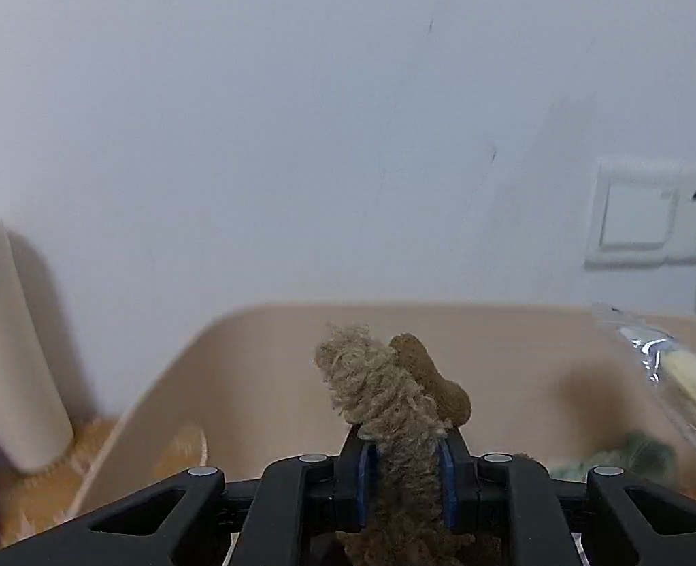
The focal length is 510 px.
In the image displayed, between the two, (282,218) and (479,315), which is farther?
(282,218)

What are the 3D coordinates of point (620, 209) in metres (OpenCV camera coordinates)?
(0.213, -0.061, 0.357)

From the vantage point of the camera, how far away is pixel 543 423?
263mm

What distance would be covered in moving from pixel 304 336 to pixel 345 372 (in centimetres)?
13.0

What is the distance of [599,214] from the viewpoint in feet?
1.18

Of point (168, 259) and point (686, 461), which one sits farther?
point (168, 259)

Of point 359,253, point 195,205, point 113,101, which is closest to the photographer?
point 113,101

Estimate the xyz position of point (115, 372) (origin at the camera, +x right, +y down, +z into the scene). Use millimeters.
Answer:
(-181, 65, 359)

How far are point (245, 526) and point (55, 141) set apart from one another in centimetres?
30.2

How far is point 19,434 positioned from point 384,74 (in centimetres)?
34.3

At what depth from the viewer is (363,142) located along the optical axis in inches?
12.50

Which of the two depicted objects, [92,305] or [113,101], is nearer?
[113,101]

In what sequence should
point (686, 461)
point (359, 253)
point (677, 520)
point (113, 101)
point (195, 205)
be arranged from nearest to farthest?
point (677, 520) < point (686, 461) < point (113, 101) < point (195, 205) < point (359, 253)

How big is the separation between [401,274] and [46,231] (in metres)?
0.26

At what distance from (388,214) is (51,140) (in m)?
0.23

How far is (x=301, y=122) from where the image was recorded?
12.07 inches

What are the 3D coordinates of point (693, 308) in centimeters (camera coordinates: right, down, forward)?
(33.7, 2.1, 41.6)

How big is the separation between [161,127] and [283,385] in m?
0.17

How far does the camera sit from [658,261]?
38.2cm

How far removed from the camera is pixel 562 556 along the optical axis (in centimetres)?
6.1

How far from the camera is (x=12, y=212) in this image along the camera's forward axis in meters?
0.30

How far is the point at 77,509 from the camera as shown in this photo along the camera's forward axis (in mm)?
141

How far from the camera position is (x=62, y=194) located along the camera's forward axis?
298mm
